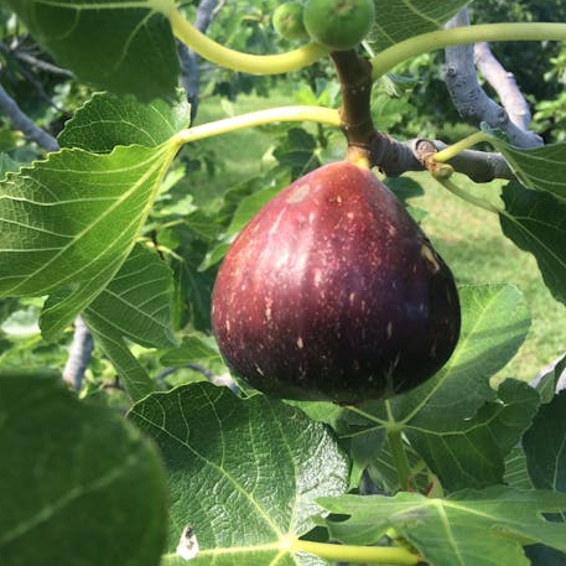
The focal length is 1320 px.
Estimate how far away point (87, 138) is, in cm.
34.1
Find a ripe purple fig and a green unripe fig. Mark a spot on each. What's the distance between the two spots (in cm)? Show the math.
Ripe purple fig: pixel (335, 294), depth ≈ 26.7 cm
Green unripe fig: pixel (339, 15), depth ≈ 24.9 cm
Difference in the image plane ≈ 5.4 cm
Depth difference = 26.7 − 24.9 = 1.8 cm
Straight-line distance = √(difference in the image plane² + depth difference²) = √(5.4² + 1.8²) = 5.7 cm
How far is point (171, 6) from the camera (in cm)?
25.5
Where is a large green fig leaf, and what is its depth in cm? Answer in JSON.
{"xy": [74, 207], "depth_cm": 30.5}
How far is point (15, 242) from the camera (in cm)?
30.3
